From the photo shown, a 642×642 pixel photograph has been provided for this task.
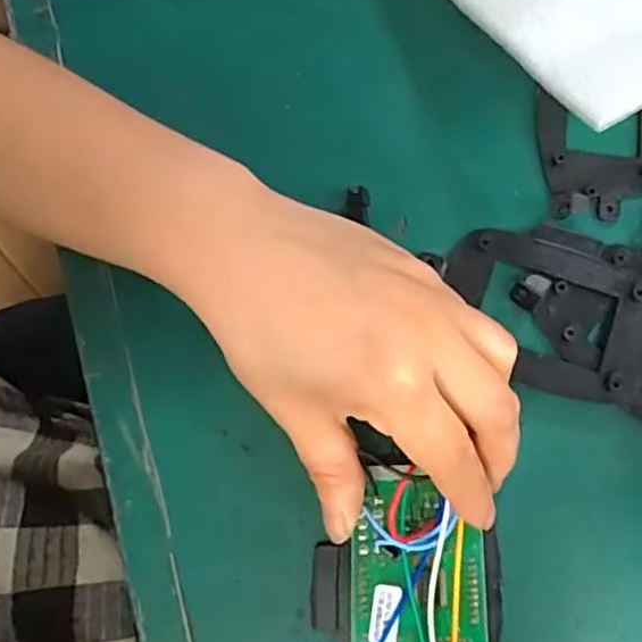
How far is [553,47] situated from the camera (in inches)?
10.53

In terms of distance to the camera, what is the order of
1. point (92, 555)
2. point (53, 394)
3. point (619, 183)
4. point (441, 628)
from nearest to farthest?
point (441, 628) → point (619, 183) → point (92, 555) → point (53, 394)

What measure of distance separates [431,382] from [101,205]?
0.421ft

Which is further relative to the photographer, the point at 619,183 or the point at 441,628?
the point at 619,183

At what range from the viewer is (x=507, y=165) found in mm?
292

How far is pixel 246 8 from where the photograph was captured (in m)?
0.332

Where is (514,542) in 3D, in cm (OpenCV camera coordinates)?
(7.5, 8.5, 25.8)

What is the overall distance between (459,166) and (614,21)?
0.303 feet

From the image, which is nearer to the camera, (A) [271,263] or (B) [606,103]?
(A) [271,263]

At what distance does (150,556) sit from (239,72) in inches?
8.91

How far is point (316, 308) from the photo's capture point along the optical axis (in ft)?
0.714

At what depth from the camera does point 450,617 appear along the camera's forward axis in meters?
0.251

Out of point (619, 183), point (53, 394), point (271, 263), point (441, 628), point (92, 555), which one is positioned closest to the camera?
point (271, 263)

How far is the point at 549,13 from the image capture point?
27.3cm

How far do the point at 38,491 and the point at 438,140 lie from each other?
10.82 inches

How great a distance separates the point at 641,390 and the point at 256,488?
6.32 inches

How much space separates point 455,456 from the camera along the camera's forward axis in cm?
22.6

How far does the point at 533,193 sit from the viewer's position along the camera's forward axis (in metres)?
0.289

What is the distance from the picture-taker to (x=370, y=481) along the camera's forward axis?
259 millimetres

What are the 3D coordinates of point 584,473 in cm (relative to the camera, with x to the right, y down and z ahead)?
(10.5, 6.1, 25.9)

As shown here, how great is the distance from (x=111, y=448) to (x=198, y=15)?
0.217m

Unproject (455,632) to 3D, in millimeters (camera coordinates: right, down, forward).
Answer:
(50, 113, 249)
